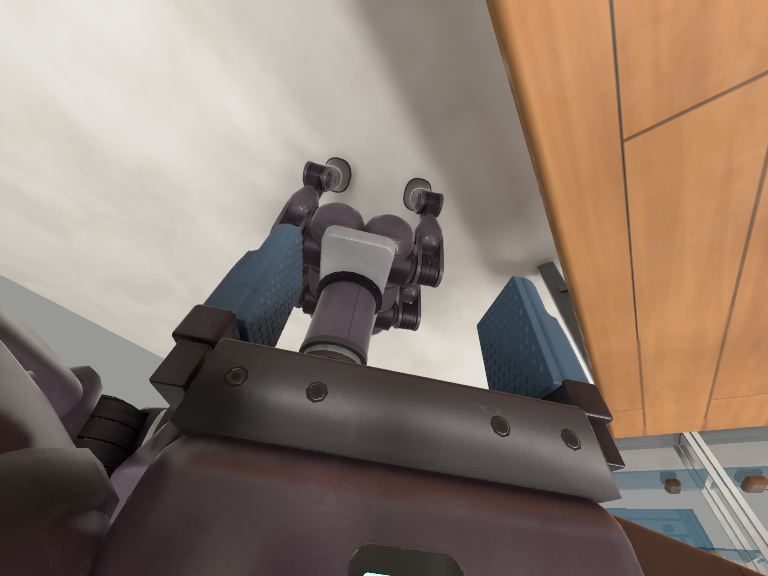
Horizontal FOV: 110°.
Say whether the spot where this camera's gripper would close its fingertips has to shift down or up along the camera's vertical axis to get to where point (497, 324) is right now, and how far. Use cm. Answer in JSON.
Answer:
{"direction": "down", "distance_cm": 2.0}

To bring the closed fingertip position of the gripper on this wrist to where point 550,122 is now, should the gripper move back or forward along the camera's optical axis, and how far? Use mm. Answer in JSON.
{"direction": "forward", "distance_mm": 172}

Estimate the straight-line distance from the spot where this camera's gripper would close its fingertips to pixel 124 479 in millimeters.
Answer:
315

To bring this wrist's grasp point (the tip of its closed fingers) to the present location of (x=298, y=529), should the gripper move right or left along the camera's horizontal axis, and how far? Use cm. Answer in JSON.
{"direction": "left", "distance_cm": 2.1}

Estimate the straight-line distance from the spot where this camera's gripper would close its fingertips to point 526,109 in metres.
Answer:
0.300

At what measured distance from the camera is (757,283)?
0.420 meters

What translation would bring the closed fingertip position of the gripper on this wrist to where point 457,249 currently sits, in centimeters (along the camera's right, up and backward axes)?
(36.1, 19.0, -121.9)

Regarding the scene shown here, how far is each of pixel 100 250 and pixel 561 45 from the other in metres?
2.283

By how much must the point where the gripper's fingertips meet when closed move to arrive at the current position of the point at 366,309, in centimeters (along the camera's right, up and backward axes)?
(-5.3, -5.8, -56.2)

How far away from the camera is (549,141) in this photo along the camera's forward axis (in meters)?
0.316

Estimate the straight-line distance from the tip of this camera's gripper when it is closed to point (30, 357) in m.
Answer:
0.273

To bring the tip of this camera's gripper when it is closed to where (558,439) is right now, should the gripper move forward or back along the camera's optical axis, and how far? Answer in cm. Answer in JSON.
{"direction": "back", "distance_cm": 6.8}

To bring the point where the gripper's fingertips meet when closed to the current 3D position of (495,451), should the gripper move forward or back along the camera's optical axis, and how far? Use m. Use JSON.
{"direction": "back", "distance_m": 0.072}

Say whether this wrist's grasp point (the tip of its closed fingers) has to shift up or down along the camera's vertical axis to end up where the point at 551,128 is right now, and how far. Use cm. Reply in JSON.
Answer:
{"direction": "up", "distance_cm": 17.9}

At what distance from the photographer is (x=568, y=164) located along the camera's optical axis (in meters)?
0.331

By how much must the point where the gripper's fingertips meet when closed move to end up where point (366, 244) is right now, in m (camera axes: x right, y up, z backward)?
(-0.051, 0.104, -0.530)

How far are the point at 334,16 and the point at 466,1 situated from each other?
15.39 inches

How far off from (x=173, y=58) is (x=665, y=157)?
1381 mm

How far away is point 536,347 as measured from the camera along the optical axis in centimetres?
9.5

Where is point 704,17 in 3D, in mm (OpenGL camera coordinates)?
(285, 241, -239)
